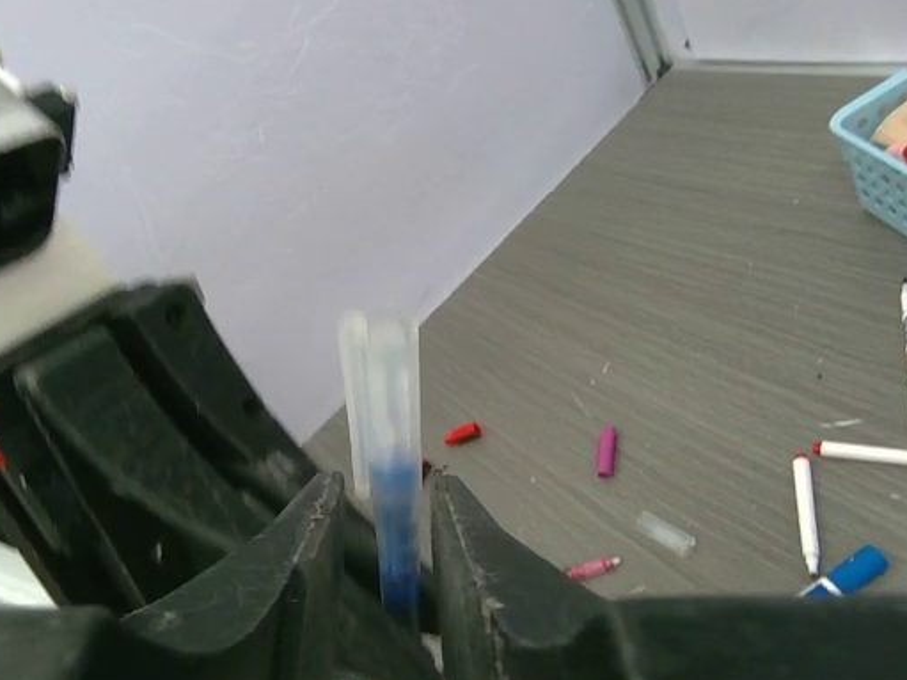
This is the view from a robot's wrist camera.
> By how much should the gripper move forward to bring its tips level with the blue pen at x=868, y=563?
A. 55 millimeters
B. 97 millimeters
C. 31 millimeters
B.
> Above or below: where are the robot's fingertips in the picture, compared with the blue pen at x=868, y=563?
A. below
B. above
B.
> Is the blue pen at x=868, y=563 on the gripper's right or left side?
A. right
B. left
A.
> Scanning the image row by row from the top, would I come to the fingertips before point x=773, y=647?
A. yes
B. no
A.
